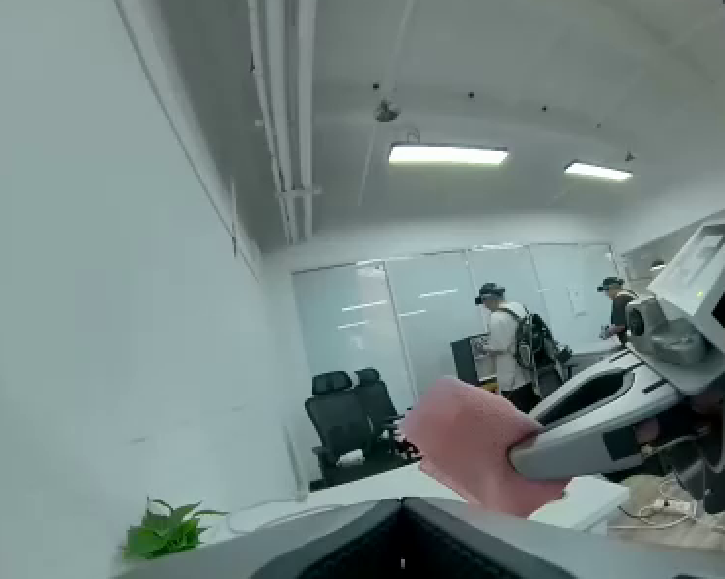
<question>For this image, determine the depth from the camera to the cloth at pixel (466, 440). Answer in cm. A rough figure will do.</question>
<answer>17</answer>
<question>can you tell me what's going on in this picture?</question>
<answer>a robot gripper is holding a pink cloth over a white table in an office, with two people wearing headgear in the background.</answer>
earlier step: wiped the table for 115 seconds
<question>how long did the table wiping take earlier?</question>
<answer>it took 115 seconds.</answer>
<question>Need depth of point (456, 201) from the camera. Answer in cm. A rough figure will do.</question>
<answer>392</answer>
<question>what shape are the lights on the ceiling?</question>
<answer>they're long rectangles.</answer>
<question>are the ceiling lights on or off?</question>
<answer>the ceiling lights are on.</answer>
